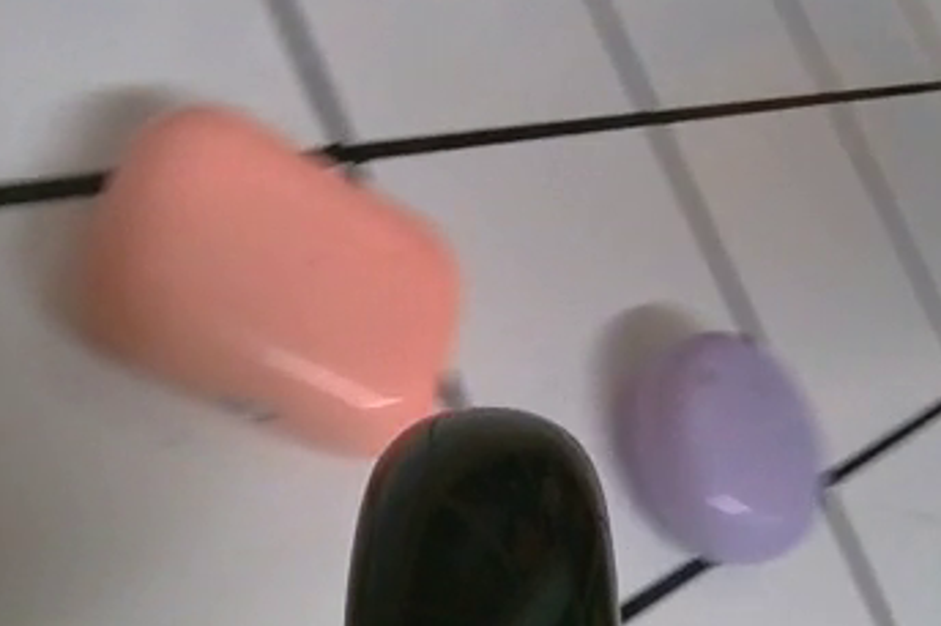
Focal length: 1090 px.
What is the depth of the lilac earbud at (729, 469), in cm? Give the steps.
True span: about 4.6 cm
Edge pixels: (681, 343), (763, 558)
Apparent span = sqrt((763 - 681)^2 + (558 - 343)^2) = 230 px
Depth = focal length * true span / apparent span = 1090 * 4.6 / 230 = 21.8 cm
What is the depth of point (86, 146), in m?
0.170
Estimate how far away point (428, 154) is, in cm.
21.8
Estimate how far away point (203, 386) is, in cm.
15.7
